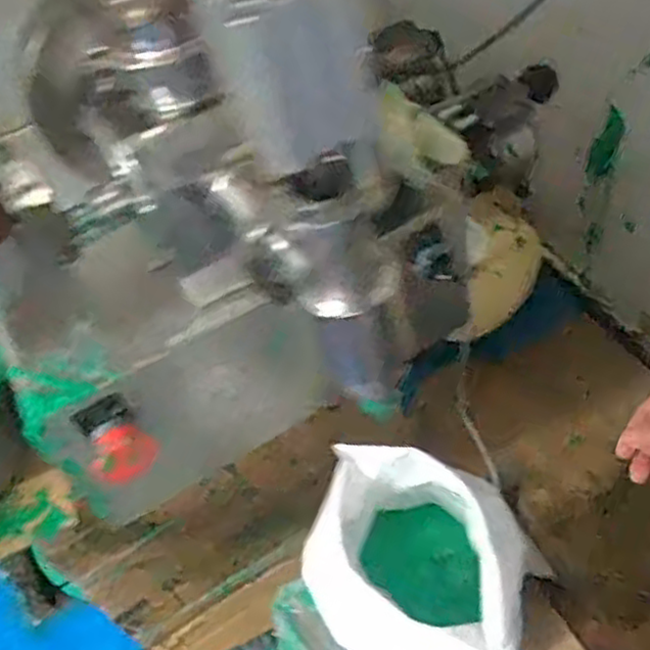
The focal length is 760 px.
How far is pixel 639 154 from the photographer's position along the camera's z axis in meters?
1.326

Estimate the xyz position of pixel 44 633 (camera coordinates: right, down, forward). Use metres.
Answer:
(-0.452, 0.499, 1.259)

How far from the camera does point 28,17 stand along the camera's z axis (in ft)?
1.460

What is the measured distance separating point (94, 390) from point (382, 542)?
33.3cm

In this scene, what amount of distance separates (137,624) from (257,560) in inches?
6.85

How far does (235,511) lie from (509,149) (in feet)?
2.634

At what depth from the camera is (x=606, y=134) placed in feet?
4.358

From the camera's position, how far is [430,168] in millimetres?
553

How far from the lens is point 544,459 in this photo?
1.336 metres

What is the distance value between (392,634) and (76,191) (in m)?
0.371

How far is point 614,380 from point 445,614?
0.963m

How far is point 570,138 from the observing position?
140.0 cm

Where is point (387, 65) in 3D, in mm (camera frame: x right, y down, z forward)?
(114, -463, 1373)

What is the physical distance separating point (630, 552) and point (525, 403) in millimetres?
331

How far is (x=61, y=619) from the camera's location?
128.3cm

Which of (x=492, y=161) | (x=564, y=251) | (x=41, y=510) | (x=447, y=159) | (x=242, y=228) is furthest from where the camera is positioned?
(x=564, y=251)

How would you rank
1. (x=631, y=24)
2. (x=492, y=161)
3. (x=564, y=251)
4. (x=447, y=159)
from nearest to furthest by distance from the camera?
(x=447, y=159) → (x=631, y=24) → (x=492, y=161) → (x=564, y=251)

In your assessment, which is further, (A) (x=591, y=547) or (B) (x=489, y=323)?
(B) (x=489, y=323)

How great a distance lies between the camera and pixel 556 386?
4.882ft

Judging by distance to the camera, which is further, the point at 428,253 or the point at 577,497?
the point at 577,497

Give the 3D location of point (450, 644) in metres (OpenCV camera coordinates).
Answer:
(0.084, 0.215, 0.505)

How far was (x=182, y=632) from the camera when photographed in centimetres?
106.4
